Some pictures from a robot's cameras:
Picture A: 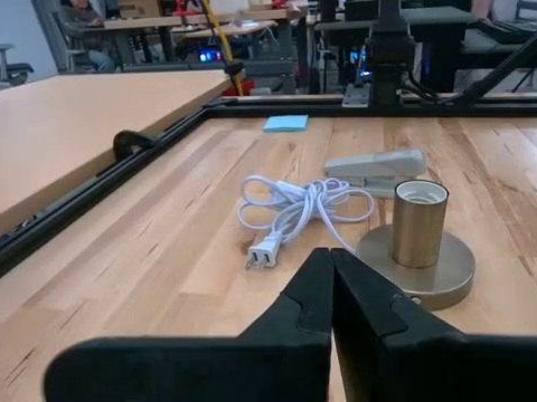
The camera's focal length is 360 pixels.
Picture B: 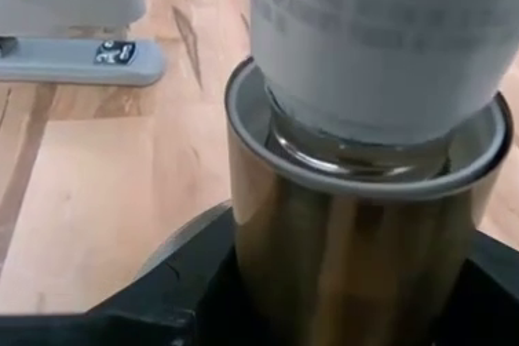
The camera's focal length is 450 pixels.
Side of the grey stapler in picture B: left.
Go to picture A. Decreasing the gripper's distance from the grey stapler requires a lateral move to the right.
